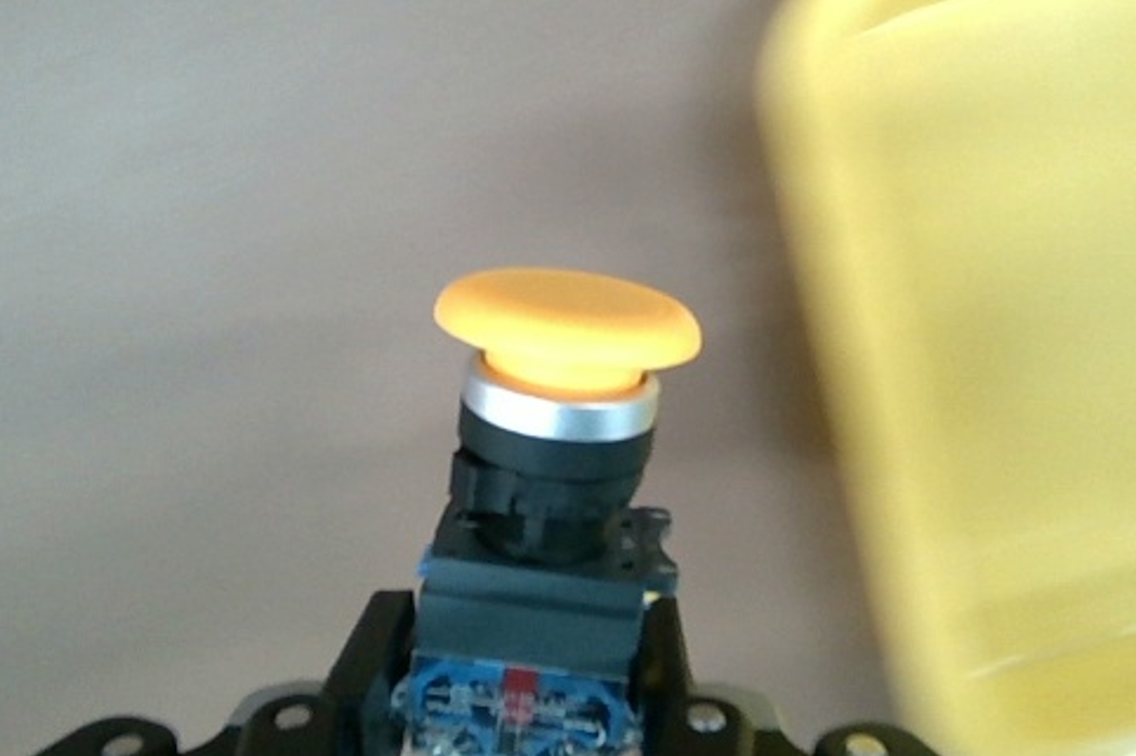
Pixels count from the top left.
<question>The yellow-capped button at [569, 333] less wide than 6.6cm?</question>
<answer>Yep.</answer>
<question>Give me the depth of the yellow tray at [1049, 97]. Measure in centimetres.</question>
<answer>26.6cm.</answer>
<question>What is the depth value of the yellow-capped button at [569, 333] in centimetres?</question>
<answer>12.6cm.</answer>
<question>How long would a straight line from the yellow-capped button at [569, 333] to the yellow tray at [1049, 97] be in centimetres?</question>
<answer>20.7cm.</answer>
